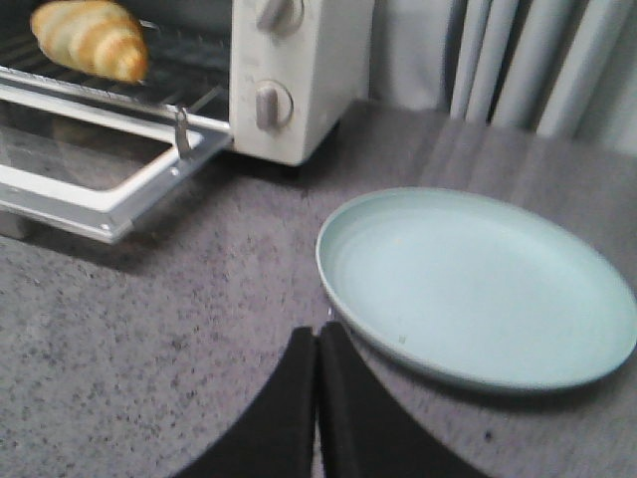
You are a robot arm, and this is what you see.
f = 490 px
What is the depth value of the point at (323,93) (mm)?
The depth is 413 mm.

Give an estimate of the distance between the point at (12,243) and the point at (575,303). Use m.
Straight line: 0.377 m.

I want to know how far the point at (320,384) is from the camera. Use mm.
It's roughly 90 mm from the lens.

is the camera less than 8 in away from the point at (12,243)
No.

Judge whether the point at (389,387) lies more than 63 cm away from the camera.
No.

